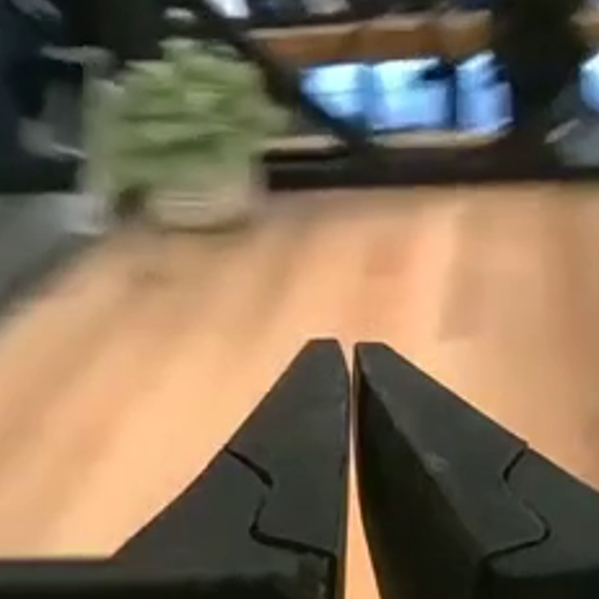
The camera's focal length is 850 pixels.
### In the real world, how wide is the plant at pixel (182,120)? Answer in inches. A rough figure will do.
~6 inches.

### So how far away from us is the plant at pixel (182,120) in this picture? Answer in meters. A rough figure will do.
~0.64 meters.

